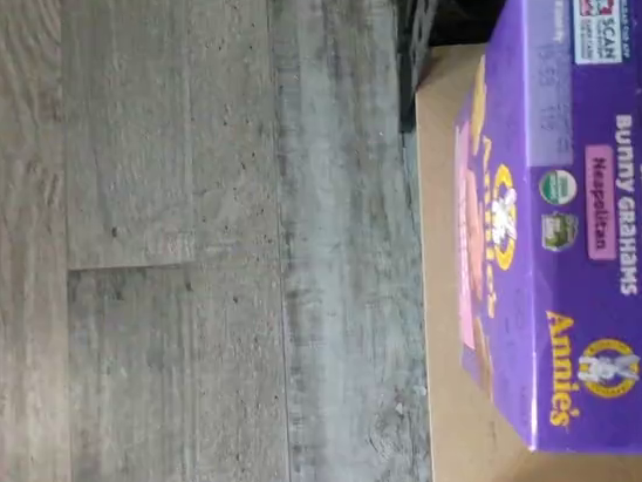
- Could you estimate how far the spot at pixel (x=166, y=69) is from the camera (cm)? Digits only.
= 48.6
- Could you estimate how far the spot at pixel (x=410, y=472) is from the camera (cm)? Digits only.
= 45.7
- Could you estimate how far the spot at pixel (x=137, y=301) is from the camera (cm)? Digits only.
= 47.2
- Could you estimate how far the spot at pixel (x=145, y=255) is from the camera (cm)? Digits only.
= 47.5
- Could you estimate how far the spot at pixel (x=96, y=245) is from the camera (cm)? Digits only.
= 47.7
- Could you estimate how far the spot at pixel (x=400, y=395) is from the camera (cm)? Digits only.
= 46.1
